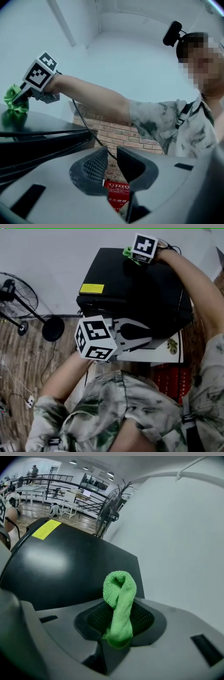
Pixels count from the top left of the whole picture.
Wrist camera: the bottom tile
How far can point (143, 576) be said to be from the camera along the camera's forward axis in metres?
0.466

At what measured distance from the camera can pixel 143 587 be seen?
44.0cm

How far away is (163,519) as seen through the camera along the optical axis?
1.210 ft

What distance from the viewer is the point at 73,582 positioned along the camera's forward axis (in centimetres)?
11.2

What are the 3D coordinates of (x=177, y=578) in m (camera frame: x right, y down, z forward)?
(0.355, 0.063, 0.259)

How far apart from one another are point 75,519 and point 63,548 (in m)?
2.699

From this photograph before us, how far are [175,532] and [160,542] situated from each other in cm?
13.2

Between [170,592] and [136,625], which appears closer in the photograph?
[136,625]

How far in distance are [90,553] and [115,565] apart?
71 mm

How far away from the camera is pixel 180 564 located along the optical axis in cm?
25.3

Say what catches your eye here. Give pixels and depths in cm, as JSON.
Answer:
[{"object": "cloth", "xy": [119, 604], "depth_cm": 8.0}]

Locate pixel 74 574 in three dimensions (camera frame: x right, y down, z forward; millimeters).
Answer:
(-70, 12, 119)

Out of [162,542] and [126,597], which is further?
[162,542]

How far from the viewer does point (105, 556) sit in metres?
0.173

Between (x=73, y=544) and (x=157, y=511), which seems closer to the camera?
(x=73, y=544)

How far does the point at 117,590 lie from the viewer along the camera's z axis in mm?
90

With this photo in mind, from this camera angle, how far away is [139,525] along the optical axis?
2.055ft

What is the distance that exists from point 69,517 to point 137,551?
2.648 meters
